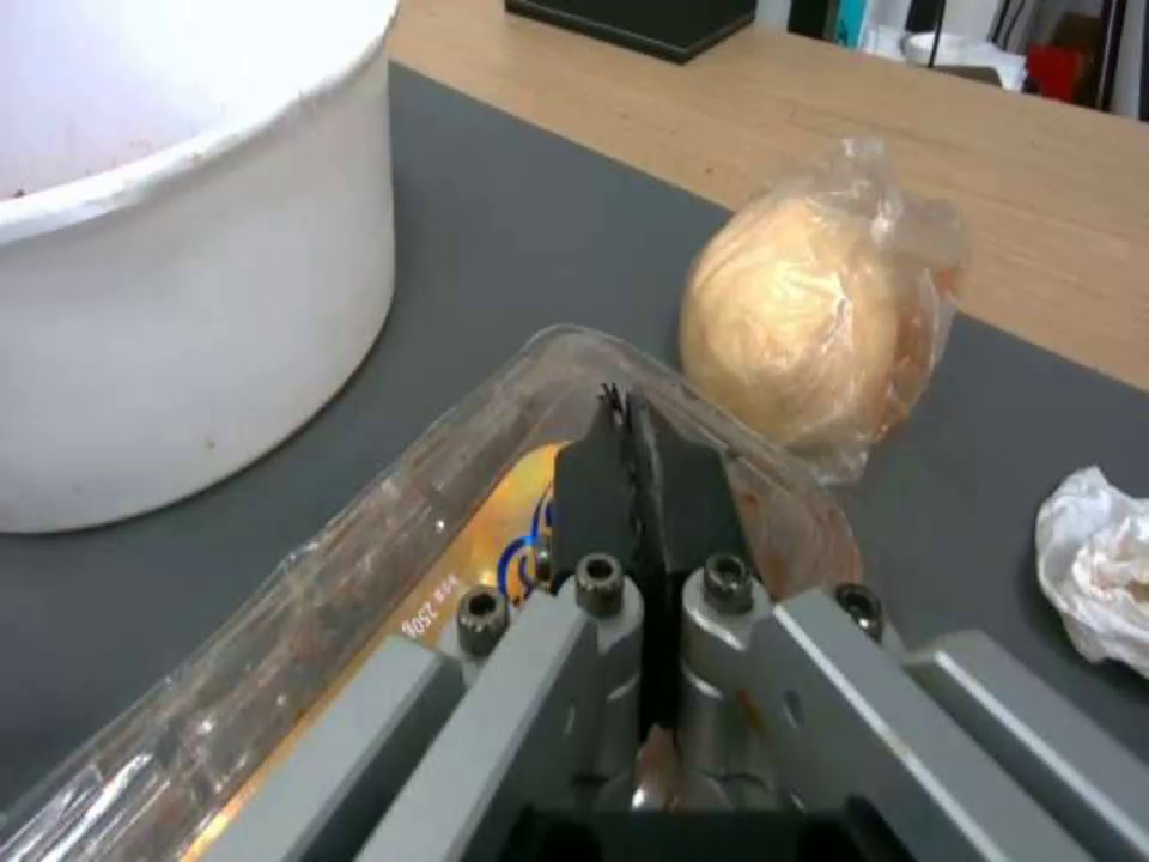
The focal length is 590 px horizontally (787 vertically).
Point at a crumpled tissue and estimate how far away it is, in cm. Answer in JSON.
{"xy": [1094, 564], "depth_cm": 15.9}
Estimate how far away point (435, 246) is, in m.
0.297
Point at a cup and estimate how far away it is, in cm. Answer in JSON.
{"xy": [239, 323], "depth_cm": 18.2}
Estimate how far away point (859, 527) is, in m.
0.192
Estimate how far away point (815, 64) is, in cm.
44.9
